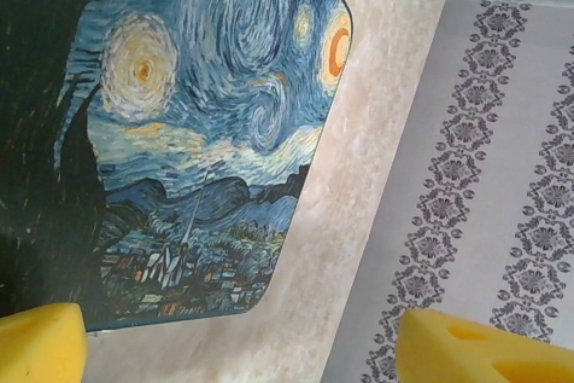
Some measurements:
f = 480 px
> is the dark-blue-and-yellow starry-night painting at (105, 44) more right than the gripper fingers
A) Yes
B) No
B
> For alignment with the dark-blue-and-yellow starry-night painting at (105, 44), how much vertical motion in the tool frame does the gripper need?
A) down: 5.1 centimeters
B) up: 5.1 centimeters
B
> Going 4 centimeters along the direction the fingers point: short of the dark-blue-and-yellow starry-night painting at (105, 44) still?
A) Yes
B) No
B
